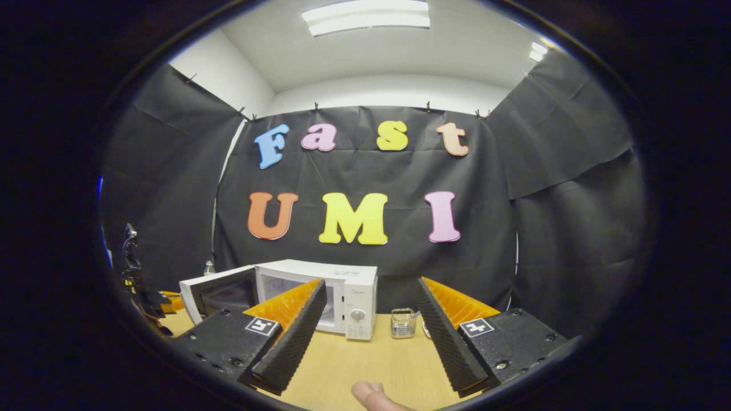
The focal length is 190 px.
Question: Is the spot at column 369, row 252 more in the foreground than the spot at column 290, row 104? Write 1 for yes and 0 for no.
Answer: 1

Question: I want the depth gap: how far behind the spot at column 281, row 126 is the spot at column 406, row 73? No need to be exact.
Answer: About 541 millimeters

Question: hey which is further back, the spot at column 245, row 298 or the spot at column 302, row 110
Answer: The spot at column 302, row 110

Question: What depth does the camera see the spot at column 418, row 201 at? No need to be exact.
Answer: About 978 millimeters

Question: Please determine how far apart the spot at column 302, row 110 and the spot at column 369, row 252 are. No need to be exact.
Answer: About 1242 millimeters

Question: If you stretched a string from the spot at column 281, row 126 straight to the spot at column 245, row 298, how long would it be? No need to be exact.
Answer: About 1237 millimeters

